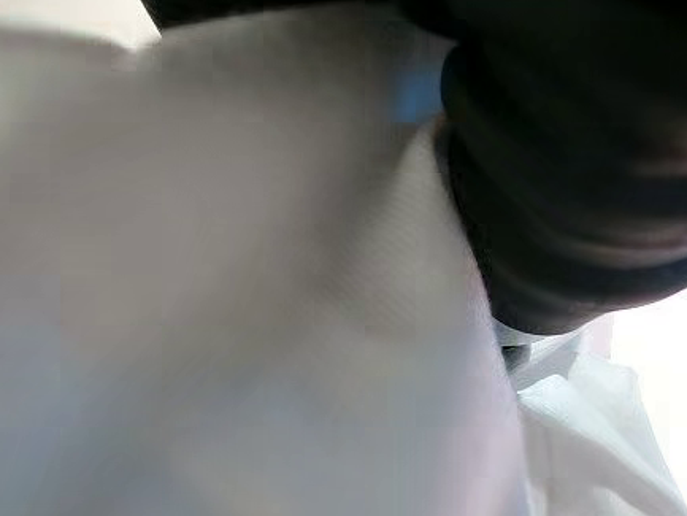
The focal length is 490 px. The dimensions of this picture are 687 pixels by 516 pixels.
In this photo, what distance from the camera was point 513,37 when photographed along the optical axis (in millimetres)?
78

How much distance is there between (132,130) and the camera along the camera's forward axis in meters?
0.126

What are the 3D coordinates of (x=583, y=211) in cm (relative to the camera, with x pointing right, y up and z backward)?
(4.3, 0.8, -8.9)

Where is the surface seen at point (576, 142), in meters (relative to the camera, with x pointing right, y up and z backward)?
(0.038, 0.019, -0.082)

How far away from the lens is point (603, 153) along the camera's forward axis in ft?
0.265

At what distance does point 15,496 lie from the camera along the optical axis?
0.099 metres

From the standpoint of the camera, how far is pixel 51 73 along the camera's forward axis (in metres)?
0.136

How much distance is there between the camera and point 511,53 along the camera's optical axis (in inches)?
3.17

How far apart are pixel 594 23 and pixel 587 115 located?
0.51 inches

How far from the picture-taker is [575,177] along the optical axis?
8.6 cm

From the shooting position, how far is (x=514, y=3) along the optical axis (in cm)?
7.5

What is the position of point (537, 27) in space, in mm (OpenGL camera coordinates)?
(28, 32, -75)

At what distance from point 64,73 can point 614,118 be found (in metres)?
0.126

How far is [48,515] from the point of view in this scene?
3.83 inches
